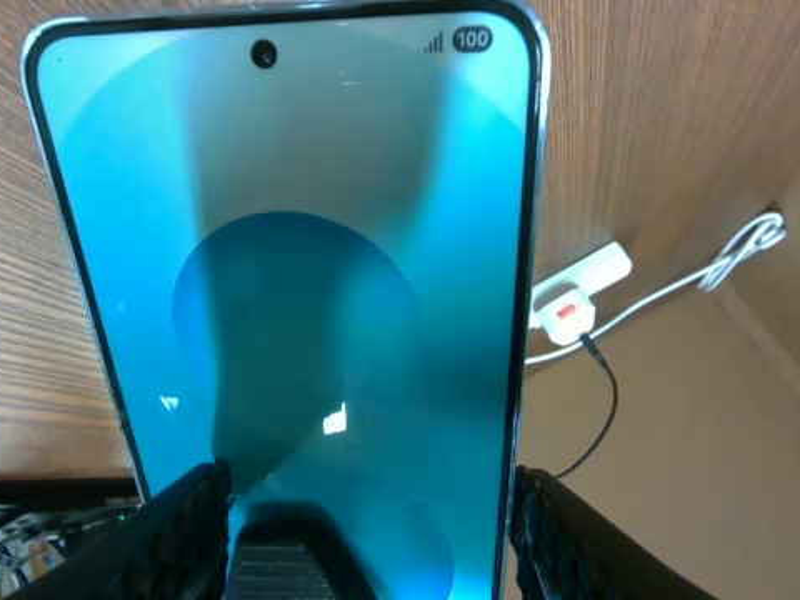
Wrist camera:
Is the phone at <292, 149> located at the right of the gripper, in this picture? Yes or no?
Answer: no
